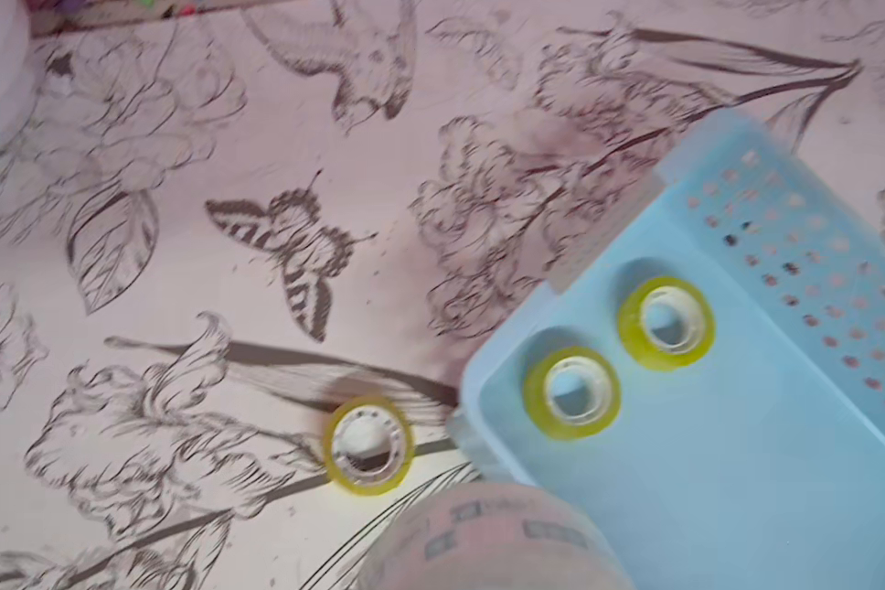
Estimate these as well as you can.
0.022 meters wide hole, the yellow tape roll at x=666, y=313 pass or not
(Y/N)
N
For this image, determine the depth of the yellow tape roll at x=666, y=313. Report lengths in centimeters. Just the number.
35.6
